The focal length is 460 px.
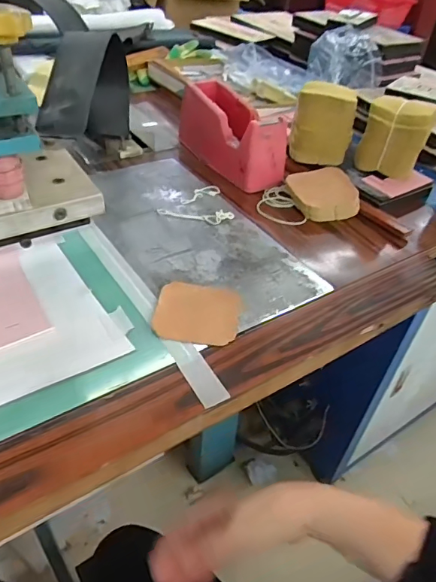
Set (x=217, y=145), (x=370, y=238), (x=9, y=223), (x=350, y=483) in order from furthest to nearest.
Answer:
(x=350, y=483), (x=217, y=145), (x=370, y=238), (x=9, y=223)

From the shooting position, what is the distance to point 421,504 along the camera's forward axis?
1.33 metres

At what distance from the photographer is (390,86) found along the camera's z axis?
799mm

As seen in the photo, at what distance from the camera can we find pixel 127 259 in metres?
0.50

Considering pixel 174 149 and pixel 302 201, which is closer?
pixel 302 201

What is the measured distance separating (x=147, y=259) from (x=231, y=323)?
13.0 centimetres

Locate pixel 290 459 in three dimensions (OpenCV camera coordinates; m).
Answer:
(0.186, 0.434, 1.171)

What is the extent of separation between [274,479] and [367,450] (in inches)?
16.32

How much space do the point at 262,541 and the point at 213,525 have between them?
4.3cm

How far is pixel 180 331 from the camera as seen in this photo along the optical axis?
0.42 m

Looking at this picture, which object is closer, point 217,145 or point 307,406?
point 217,145

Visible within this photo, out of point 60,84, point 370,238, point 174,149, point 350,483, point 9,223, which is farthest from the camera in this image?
point 350,483

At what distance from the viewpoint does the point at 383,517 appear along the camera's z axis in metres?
0.36

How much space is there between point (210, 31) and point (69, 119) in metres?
0.81

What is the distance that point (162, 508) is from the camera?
110.1 cm

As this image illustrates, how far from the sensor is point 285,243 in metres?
0.55

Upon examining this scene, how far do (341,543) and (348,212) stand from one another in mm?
381

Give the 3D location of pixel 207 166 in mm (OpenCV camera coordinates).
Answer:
(-16, -183, 674)

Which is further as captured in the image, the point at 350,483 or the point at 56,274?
the point at 350,483

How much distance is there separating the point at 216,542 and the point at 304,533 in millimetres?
75

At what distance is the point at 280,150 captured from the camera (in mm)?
618

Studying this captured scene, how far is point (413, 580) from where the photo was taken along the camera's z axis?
0.36 m

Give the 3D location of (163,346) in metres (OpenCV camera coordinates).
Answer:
(-0.049, 0.050, 0.411)
